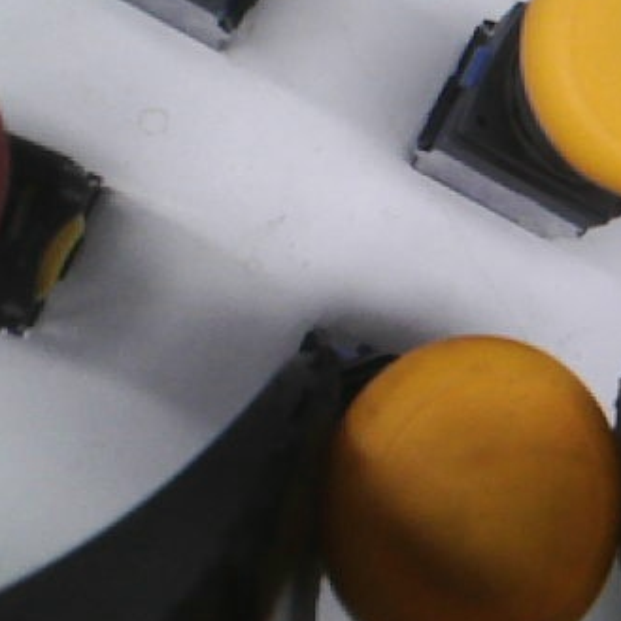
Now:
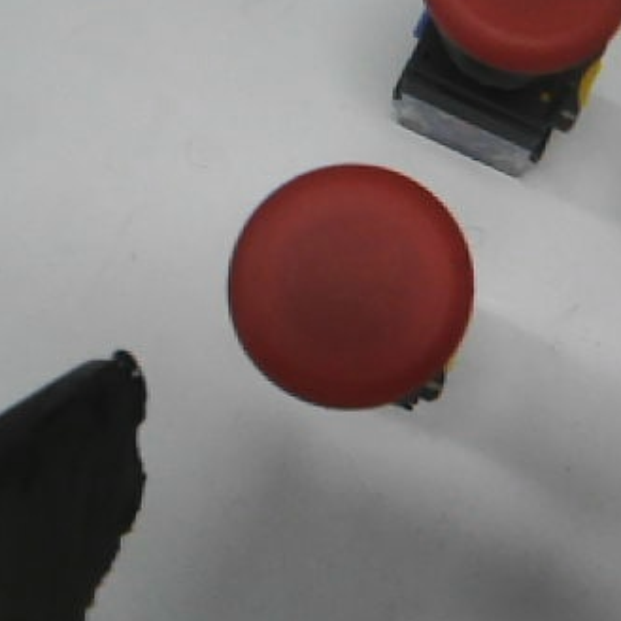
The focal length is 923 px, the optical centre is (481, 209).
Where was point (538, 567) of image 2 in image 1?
hidden
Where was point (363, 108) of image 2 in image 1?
out of view
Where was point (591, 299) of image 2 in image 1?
[303, 210]
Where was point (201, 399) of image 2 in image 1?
out of view
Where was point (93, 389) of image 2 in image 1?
on the gripper
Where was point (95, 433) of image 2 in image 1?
on the gripper
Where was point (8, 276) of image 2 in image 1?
out of view
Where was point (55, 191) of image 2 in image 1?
out of view
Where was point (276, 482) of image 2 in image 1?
out of view
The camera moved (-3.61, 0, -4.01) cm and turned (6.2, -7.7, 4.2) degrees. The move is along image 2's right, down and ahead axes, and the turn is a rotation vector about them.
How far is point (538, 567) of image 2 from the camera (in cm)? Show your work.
Same point in image 1: hidden, so can't triangulate
Depth ≈ 20.8 cm
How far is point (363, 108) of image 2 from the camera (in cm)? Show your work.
Same point in image 1: out of view, so can't triangulate
Depth ≈ 22.8 cm
